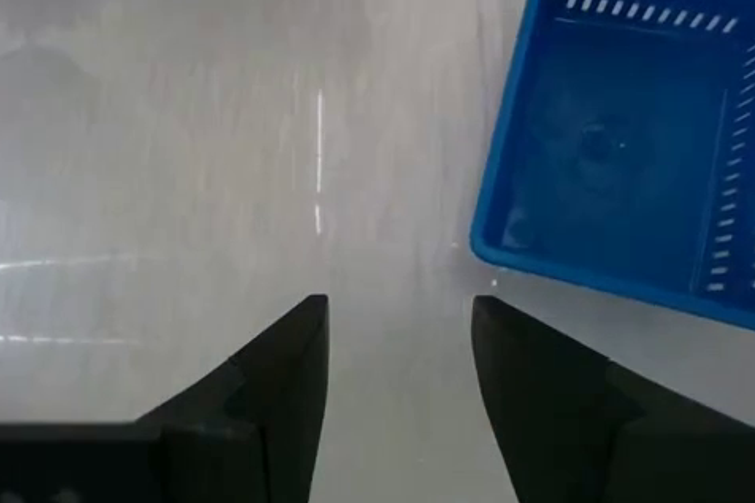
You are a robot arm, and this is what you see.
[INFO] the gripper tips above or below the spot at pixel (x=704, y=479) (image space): Above.
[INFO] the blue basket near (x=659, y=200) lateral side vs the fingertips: Right.
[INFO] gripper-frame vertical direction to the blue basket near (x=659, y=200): Down.
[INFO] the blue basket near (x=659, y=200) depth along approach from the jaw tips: 16.4 cm.
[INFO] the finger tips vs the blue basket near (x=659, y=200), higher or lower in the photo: Lower.
